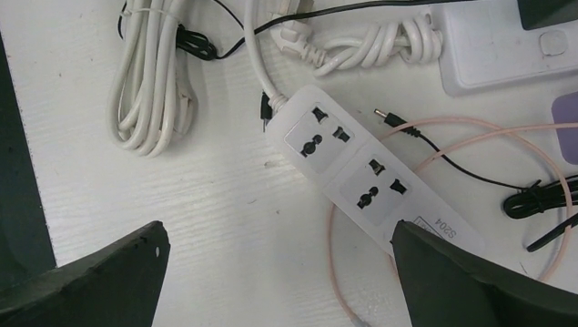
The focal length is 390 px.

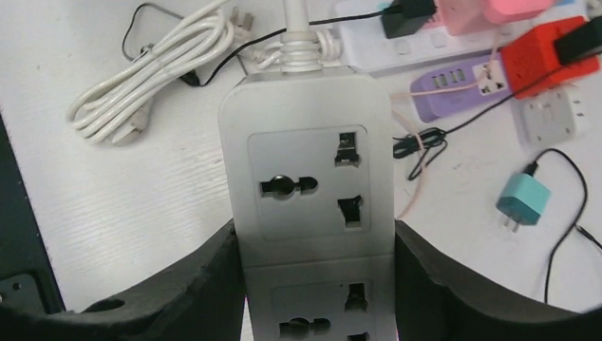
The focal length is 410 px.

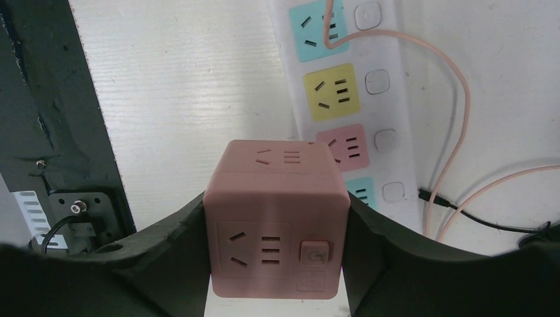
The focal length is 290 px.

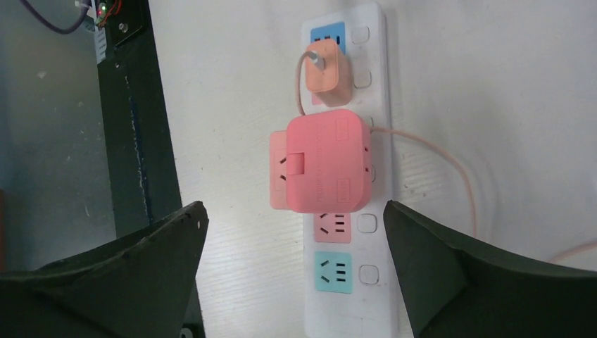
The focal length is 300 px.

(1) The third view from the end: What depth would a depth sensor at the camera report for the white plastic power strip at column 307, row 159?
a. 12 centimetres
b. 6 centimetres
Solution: a
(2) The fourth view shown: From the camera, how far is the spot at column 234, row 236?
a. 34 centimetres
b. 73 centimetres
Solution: a
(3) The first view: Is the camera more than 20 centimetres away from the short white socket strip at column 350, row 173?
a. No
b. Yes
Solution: b
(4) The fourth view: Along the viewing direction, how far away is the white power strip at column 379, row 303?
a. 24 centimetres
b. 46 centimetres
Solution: a
